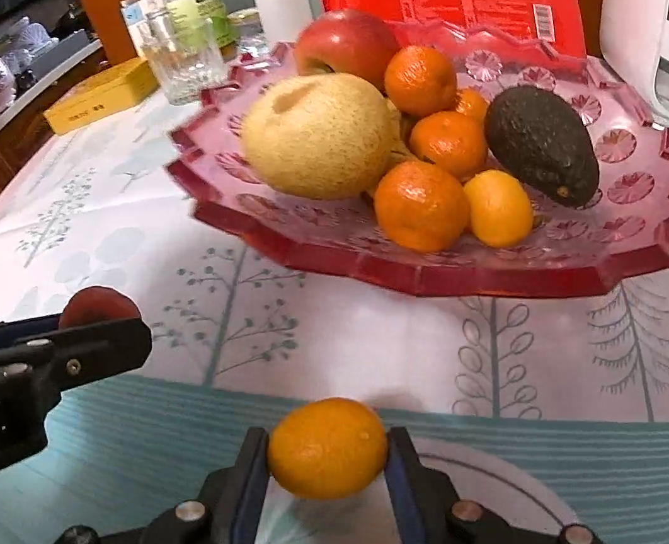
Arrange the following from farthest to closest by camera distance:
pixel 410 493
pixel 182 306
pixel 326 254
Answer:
pixel 182 306, pixel 326 254, pixel 410 493

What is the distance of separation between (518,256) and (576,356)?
0.054m

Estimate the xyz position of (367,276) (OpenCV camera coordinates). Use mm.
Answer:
(9, 1, 104)

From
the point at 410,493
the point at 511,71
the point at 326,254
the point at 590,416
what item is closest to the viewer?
the point at 410,493

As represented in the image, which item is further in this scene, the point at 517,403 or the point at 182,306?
the point at 182,306

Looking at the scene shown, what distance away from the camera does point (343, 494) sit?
9.9cm

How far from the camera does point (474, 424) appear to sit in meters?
0.137

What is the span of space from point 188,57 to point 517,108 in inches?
13.33

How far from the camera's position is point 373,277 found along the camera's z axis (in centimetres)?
10.3

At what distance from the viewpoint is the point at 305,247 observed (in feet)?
0.363

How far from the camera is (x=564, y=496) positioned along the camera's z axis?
112mm

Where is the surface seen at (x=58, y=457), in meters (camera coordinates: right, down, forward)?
(-0.149, 0.092, 0.148)

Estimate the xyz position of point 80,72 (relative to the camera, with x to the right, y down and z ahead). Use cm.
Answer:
(-100.9, -87.3, 117.5)

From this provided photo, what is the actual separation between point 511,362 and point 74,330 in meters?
0.168

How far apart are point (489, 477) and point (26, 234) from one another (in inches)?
16.74

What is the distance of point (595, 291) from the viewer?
0.089 meters

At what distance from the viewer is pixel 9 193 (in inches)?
15.28

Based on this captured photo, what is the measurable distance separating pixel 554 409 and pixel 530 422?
1.3 centimetres

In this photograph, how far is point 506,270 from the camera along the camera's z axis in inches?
3.90

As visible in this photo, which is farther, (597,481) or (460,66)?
(460,66)

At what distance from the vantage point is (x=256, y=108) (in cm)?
17.0

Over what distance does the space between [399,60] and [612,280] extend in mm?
172

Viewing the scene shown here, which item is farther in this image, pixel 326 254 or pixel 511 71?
pixel 511 71
